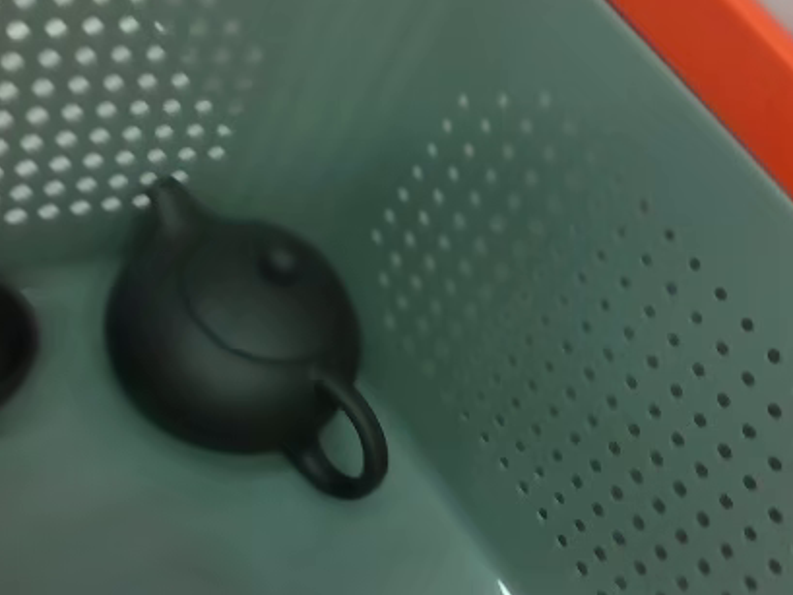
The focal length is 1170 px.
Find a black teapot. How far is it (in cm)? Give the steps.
Pixel: (231, 322)
Edge pixels: (223, 449), (302, 241)
Size in pixels = sqrt((302 - 223)^2 + (449 - 241)^2) = 222 px
Physical size ≈ 6.8 cm
Distance = focal length * physical size / size in pixels = 1170 * 6.8 / 222 = 35.8 cm
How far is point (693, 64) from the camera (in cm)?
27.9
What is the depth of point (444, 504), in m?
0.387
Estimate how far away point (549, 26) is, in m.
0.302
